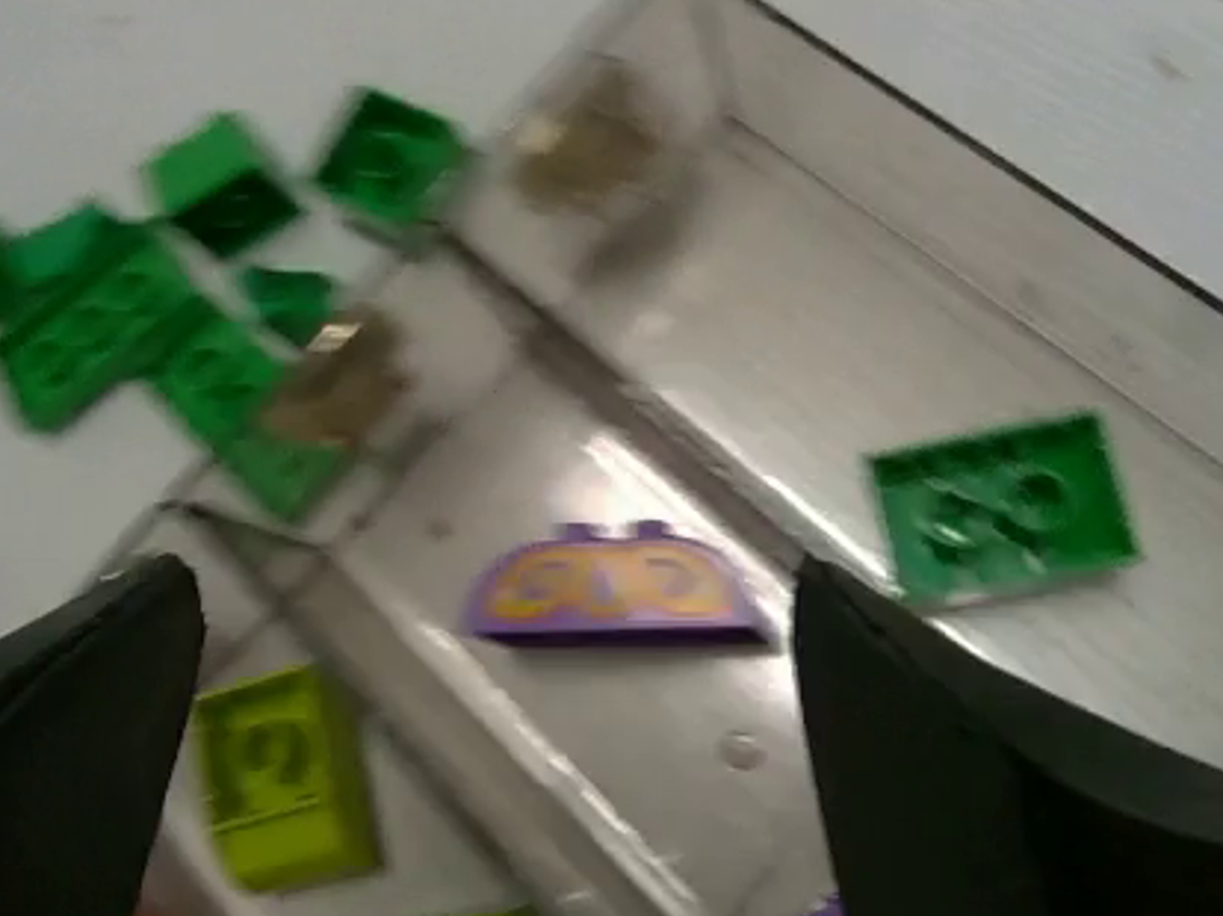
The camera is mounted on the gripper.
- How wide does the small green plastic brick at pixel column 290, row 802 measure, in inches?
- About 1.4 inches
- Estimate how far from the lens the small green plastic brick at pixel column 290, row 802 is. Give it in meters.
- About 0.263 meters
